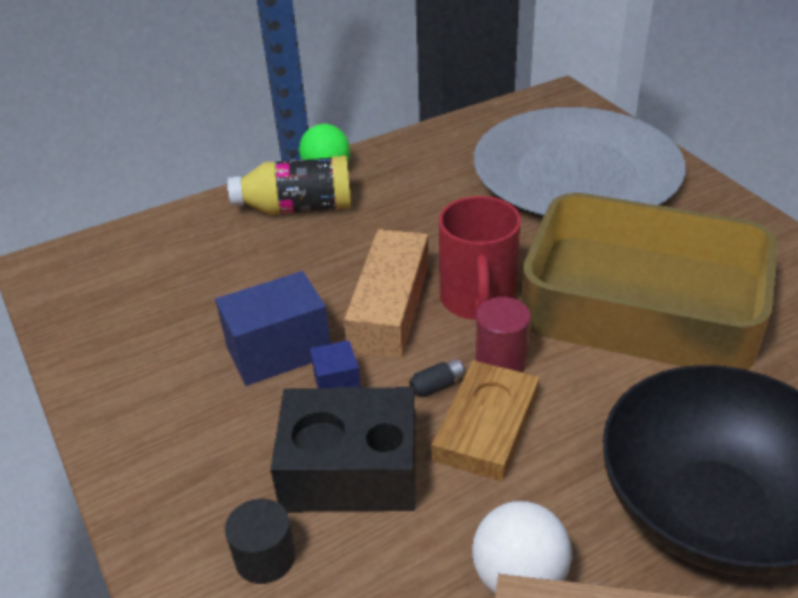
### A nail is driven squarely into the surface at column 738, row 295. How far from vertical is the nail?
0°

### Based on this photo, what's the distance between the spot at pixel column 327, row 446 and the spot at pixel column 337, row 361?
9.6 cm

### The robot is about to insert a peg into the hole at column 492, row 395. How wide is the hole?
2.9 cm

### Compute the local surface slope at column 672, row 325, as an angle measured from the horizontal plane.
90°

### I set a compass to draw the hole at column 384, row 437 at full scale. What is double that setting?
2.8 cm

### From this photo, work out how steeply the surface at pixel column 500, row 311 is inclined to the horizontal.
0°

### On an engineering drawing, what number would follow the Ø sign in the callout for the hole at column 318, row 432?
4.0 cm

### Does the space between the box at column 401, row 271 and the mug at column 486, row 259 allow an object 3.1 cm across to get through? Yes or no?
no

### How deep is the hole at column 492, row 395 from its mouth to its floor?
0.5 cm

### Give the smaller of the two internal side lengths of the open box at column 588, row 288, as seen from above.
14.1 cm

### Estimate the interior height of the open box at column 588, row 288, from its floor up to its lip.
5.0 cm

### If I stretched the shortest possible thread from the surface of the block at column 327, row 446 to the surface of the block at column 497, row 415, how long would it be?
1.3 cm

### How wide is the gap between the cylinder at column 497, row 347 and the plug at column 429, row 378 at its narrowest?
1.6 cm

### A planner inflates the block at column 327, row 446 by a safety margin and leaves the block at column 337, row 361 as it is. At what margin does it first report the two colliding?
3.0 cm

